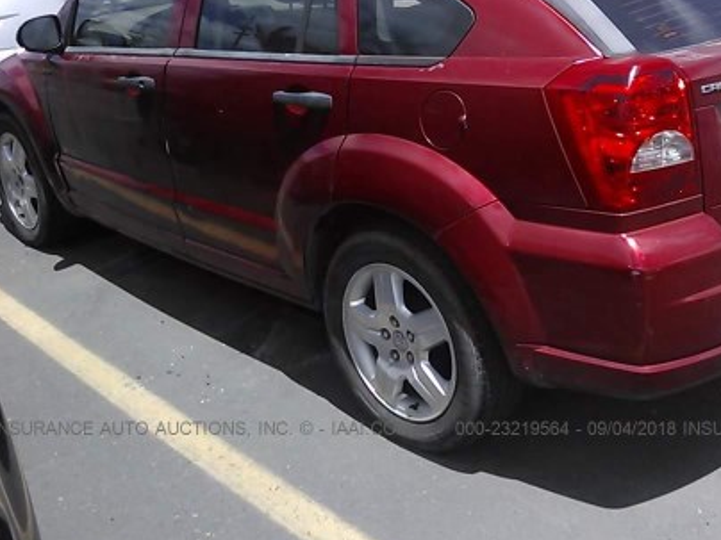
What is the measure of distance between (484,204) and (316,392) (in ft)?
4.30

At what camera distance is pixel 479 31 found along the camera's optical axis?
2.69 metres

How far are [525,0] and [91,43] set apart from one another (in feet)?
7.98

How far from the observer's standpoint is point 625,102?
7.84 ft

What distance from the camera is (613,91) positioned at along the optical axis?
2393 mm

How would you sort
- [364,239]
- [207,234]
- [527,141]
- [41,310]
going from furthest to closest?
[41,310] > [207,234] > [364,239] > [527,141]

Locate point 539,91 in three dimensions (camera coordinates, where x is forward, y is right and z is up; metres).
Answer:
(2.49, 0.47, 0.47)

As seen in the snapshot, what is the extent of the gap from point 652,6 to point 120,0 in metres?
2.48

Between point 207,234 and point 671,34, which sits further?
point 207,234

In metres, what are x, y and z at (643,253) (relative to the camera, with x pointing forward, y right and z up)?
(2.42, 0.73, 0.04)

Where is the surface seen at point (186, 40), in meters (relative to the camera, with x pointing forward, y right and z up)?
(3.73, -0.67, 0.89)

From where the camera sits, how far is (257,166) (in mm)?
3437

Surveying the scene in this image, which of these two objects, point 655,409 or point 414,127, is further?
point 655,409

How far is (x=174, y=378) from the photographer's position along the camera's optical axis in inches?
152

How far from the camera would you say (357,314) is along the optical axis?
3262mm

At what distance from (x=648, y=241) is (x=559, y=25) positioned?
0.64m

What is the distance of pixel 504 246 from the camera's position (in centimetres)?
262

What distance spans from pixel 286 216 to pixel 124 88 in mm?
1153

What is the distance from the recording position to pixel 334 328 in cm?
337

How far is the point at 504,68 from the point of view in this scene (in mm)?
2593

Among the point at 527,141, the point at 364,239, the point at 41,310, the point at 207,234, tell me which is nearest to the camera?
the point at 527,141

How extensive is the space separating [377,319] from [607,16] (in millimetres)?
1237
